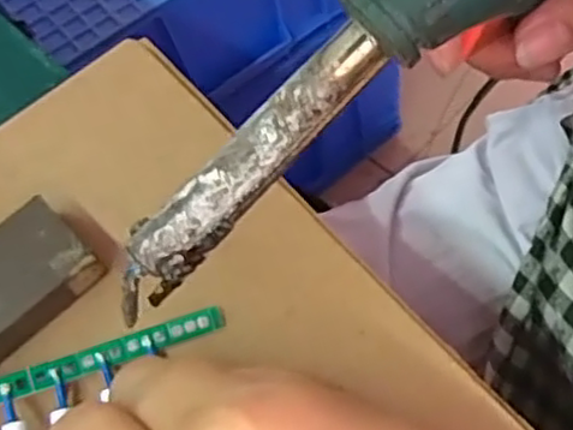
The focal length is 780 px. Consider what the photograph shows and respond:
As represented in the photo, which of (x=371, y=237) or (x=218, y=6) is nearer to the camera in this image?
(x=371, y=237)

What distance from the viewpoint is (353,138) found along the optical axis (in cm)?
118.6

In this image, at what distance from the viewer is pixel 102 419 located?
0.18m

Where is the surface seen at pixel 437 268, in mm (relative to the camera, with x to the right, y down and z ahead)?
(79, 28, 402)

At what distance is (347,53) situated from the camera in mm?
194

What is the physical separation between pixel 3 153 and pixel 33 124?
0.01m

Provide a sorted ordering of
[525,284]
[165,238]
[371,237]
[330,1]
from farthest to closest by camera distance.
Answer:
[330,1] > [371,237] > [525,284] > [165,238]

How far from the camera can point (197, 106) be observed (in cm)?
27.7

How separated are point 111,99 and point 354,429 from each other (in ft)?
0.54

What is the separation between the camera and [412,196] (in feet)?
1.37

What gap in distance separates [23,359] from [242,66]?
64.1 centimetres

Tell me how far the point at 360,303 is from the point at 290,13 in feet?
2.23

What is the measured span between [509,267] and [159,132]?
0.20 metres

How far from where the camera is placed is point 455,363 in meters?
0.23

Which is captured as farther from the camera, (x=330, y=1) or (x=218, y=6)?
(x=330, y=1)

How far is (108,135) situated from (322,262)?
0.286ft

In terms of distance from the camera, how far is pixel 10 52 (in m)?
0.30

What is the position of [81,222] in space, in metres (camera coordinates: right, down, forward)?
(-0.064, 0.002, 0.260)

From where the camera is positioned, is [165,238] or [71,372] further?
[71,372]

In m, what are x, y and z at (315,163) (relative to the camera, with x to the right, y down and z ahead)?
(0.045, -0.076, 1.161)

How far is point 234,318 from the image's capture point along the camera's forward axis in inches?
9.47

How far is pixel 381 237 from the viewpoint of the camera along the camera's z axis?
410mm

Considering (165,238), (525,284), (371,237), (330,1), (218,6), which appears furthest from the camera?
(330,1)
